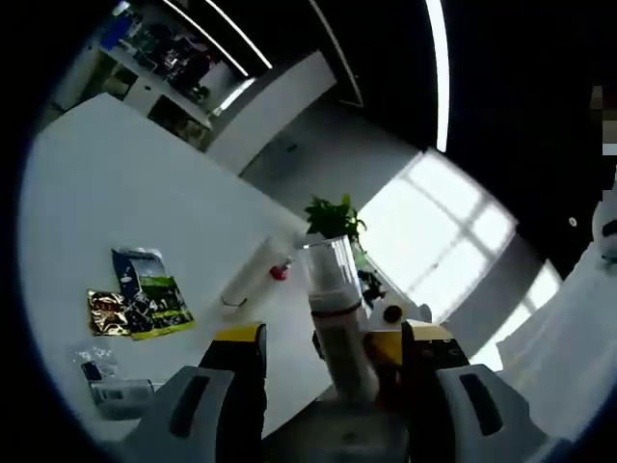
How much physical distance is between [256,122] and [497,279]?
363.7cm

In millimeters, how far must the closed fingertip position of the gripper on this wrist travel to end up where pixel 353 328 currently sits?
22

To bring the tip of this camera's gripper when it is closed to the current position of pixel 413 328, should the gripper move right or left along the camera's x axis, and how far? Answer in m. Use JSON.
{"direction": "right", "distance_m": 0.047}

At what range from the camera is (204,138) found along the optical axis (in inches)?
87.91

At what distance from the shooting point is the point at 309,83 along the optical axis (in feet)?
7.429

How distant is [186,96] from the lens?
207.2 cm

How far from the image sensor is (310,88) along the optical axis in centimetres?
233.4

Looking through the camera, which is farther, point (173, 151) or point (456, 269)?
point (456, 269)

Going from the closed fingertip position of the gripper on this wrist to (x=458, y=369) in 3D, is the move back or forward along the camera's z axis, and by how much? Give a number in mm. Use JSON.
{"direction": "back", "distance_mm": 68}

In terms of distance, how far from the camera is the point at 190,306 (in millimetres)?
264

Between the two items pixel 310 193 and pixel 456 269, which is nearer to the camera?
pixel 456 269

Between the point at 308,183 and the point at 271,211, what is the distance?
184.1cm

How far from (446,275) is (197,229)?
237.4cm

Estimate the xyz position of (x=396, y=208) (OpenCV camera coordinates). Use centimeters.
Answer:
(83.8, -35.6, 241.4)

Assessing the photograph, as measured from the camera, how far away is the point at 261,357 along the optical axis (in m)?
0.080

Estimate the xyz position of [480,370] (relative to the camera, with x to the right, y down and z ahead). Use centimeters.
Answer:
(6.0, 5.2, 5.0)

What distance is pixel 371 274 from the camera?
1.579m

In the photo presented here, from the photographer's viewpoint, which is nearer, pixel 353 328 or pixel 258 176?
pixel 353 328

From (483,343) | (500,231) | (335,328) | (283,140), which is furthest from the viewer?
(283,140)

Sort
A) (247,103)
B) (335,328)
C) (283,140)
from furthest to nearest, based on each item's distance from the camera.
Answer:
(283,140)
(247,103)
(335,328)

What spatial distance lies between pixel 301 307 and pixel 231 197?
56.5 cm

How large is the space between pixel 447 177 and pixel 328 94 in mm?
2753

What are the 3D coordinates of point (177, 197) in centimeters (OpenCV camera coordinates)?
(-42.1, -11.2, 44.5)

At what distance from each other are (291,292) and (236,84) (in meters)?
5.888

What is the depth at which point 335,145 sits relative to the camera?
289.5 cm

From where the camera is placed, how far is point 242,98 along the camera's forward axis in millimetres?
2146

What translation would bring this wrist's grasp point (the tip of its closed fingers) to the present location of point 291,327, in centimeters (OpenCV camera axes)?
(-8.8, 16.8, 33.2)
